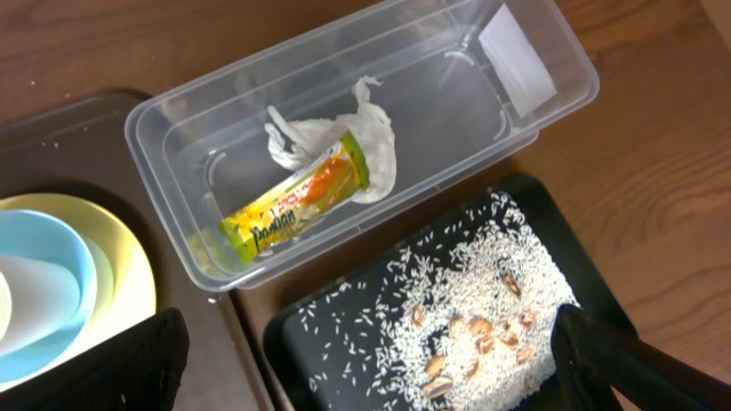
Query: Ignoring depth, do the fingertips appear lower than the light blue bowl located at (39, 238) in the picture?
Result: Yes.
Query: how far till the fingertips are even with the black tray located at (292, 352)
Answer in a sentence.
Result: I'd say 0.162 meters.
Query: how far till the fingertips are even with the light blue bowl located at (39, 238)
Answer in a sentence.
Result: I'd say 0.159 meters.
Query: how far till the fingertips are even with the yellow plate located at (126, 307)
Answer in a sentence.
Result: I'd say 0.163 meters.
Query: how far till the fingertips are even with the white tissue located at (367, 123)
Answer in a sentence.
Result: I'd say 0.249 meters.
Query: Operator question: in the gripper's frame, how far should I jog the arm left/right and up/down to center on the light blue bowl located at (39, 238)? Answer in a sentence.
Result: The gripper should go 0.236 meters left and 0.062 meters down.
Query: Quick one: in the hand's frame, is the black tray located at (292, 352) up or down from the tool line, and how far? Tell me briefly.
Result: Just 0.175 meters down.
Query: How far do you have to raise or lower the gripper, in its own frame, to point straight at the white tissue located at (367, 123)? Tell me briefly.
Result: Should be 0.001 meters up.
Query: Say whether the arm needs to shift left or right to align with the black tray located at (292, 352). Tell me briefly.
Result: Hmm, left.
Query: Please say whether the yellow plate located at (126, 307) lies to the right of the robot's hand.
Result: No.
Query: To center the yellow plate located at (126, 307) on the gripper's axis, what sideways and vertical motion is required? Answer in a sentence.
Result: In the gripper's own frame, pointing the fingers straight at the yellow plate located at (126, 307) calls for a shift of 0.193 meters left and 0.129 meters down.
